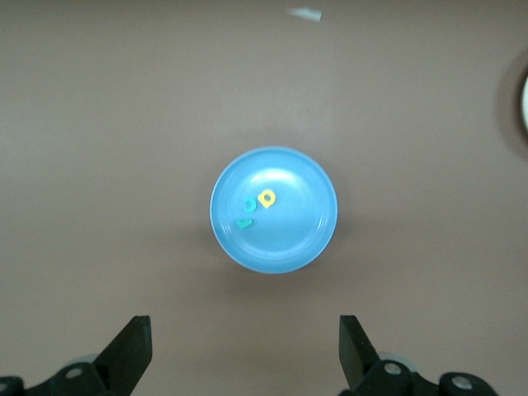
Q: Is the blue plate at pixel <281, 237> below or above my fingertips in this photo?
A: above
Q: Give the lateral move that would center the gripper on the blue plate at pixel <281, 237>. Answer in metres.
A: 0.034 metres right
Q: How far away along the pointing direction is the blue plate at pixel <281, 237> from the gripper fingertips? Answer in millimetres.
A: 351 millimetres
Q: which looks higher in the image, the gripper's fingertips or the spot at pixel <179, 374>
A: the gripper's fingertips
